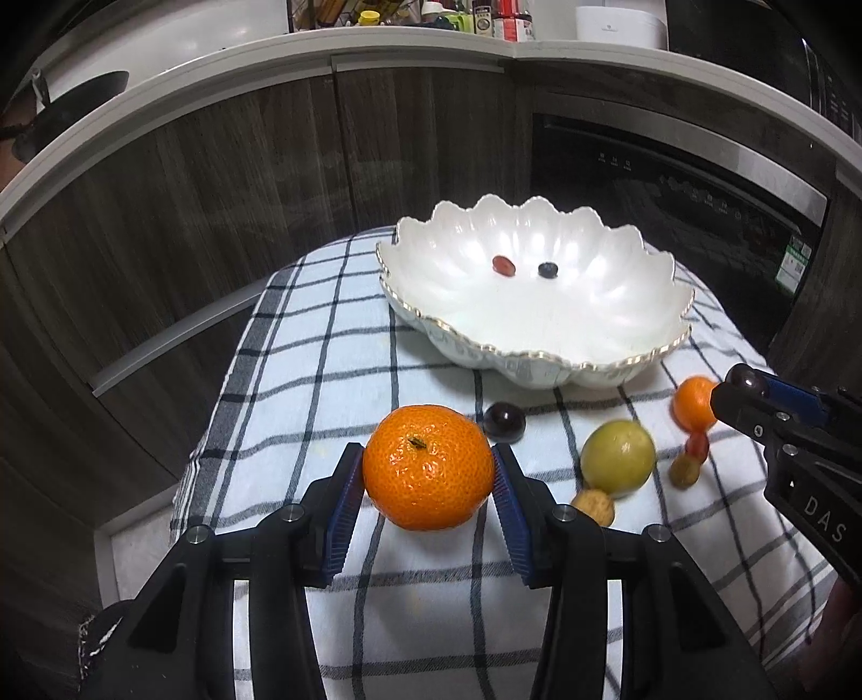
The estimated width of the mandarin near (x=426, y=460) is four centimetres.
The direct distance between the white scalloped bowl near (x=597, y=324) and the blueberry near (x=504, y=421) works out to fifteen centimetres.
Of the mandarin near (x=426, y=460) and the blueberry near (x=504, y=421), the one farther from the camera is the blueberry.
In camera coordinates, the white scalloped bowl near (x=597, y=324) has a depth of twenty-eight centimetres.
